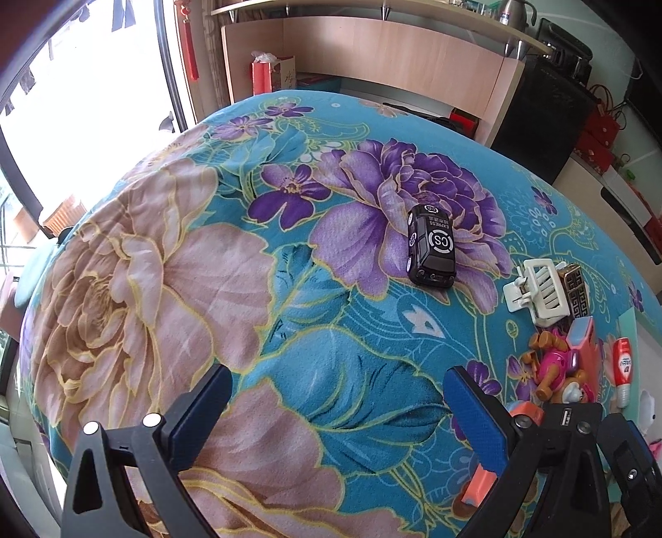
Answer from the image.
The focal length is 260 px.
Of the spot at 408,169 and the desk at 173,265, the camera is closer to the desk at 173,265.
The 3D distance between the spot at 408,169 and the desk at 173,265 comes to 22.9 cm.
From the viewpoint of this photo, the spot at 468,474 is 10.4 cm away.
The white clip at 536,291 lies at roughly 14.0 cm from the camera.
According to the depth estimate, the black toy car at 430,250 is 14.9 cm from the camera.
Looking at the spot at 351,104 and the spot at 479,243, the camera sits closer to the spot at 479,243.
